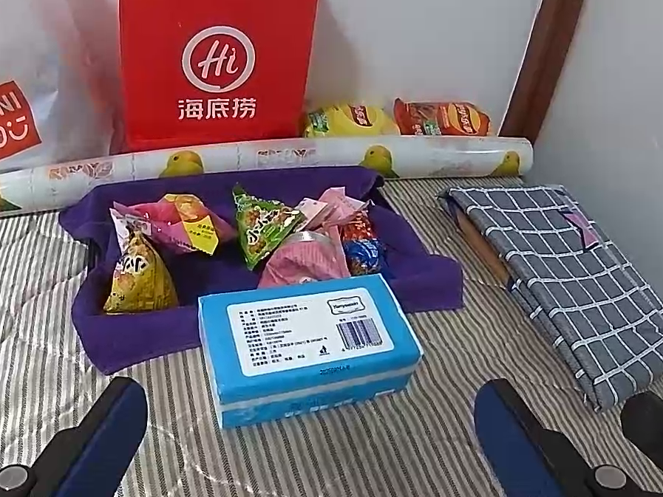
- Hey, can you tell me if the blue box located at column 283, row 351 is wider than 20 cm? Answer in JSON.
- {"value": false}
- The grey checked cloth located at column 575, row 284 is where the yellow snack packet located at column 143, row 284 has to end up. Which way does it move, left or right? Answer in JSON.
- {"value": "right"}
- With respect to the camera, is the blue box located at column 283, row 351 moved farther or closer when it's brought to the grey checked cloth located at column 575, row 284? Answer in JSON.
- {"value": "farther"}
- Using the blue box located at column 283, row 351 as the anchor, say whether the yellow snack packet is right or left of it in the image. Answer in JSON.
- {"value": "left"}
